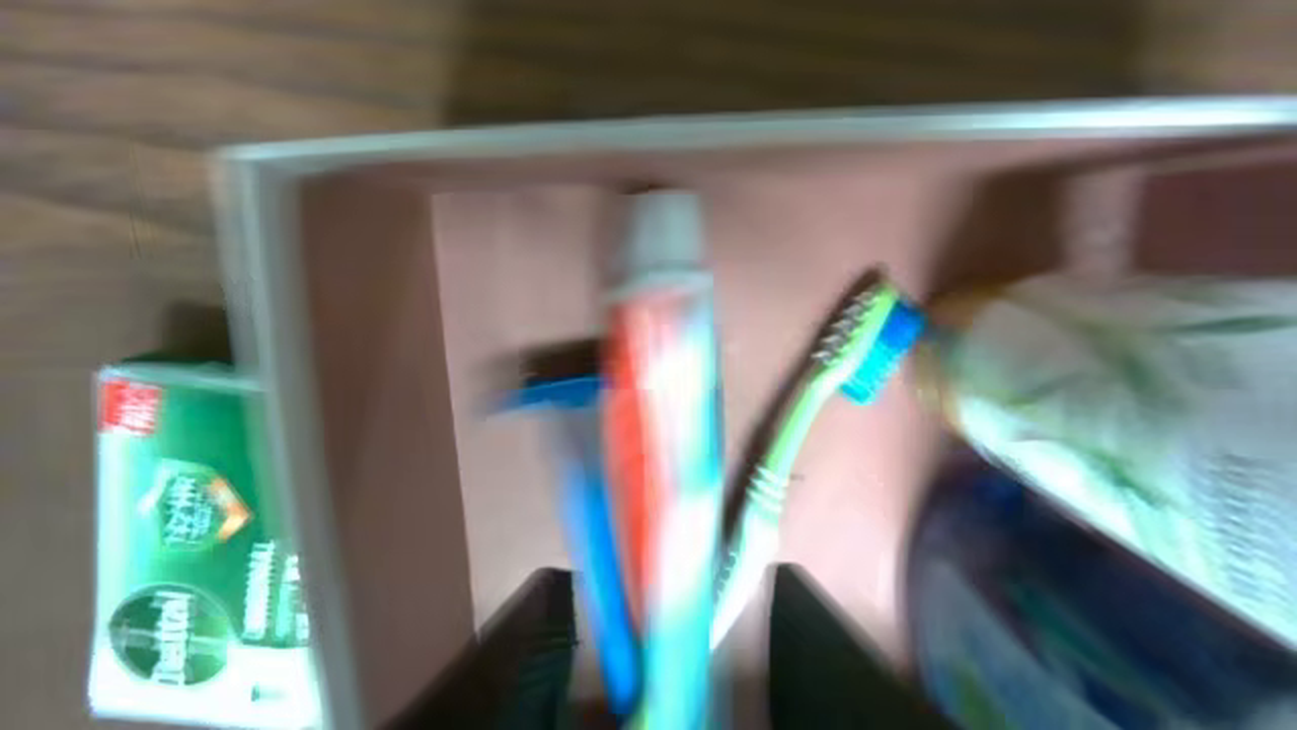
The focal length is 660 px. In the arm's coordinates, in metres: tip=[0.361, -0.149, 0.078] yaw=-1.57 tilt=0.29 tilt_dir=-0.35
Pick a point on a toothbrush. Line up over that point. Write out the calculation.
Toothbrush: at (876, 327)
Spot straight below the gripper: (617, 434)
Error right in the picture ≈ 0.068 m
Error up in the picture ≈ 0.031 m
Picture right, in the arm's axes = (cos(yaw), sin(yaw)) = (cos(-1.57), sin(-1.57)) = (0.001, -1.000)
Picture up, in the arm's axes = (-sin(yaw), cos(yaw)) = (1.000, 0.001)
Move = error right × picture right + error up × picture up = 0.068 × (0.001, -1.000) + 0.031 × (1.000, 0.001) = (0.031, -0.068) m
Target = tip + move = (0.361, -0.149) + (0.031, -0.068) = (0.392, -0.217) m
Distance to move = √(0.031² + (-0.068)²) = 0.075 m
Lined up before the move (within 0.02 m)? 0.075 ≥ 0.02, so no
